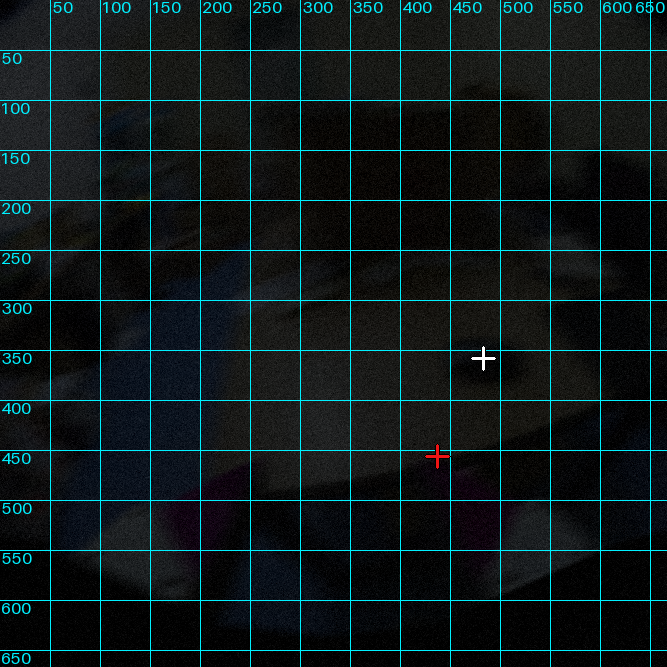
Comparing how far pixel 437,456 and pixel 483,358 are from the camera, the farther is pixel 483,358.
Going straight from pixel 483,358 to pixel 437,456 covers 0.137 m.
